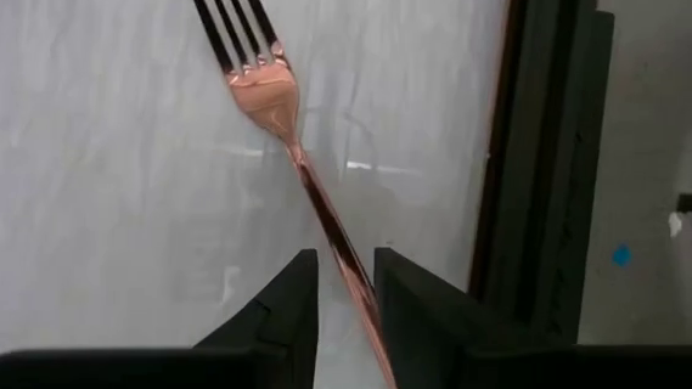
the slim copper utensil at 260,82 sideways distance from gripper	25 millimeters to the left
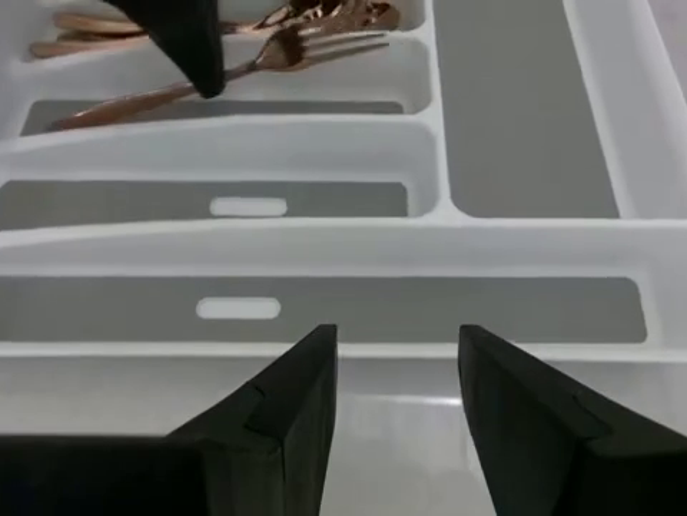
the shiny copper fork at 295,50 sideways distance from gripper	45 millimeters to the left
